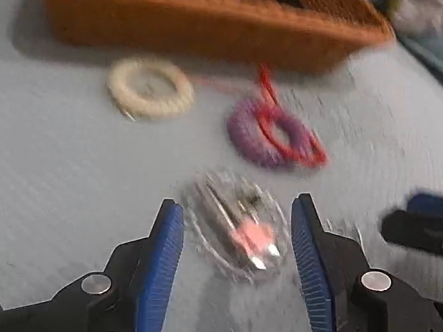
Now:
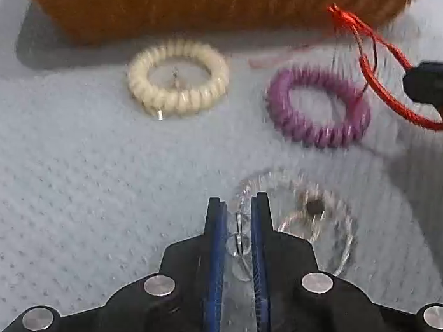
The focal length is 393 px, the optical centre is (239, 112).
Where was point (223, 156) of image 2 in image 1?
[181, 158]
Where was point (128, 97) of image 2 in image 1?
[107, 96]
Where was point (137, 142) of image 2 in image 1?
[113, 134]
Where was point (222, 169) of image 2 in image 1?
[180, 167]
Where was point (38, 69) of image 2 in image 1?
[29, 55]
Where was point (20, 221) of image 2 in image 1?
[9, 182]
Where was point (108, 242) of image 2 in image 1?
[85, 209]
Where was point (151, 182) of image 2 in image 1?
[123, 168]
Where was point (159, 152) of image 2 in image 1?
[131, 146]
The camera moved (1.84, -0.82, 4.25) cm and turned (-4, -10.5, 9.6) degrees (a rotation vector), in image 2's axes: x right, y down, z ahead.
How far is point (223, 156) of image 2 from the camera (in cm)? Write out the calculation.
Match in image 1: (181, 158)
Lens distortion: small
Without the rotation = (181, 158) rotated by (4, 10.5, -9.6) degrees = (259, 133)
Parallax in x = 259 − 223 = 36 px
Pixels from centre = 259 − 239 = 20 px
Depth = (focal length × move right − pixels from centre × move ahead) / parallax = (393 × 1.84 − 20 × 4.25) / 36 = (723.12 − 85) / 36 = 638.12 / 36 = 17.7 cm
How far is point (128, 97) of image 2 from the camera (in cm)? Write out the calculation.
Match in image 1: (107, 96)
Lens distortion: too large to triangulate
Depth by eye ≈ 19.9 cm
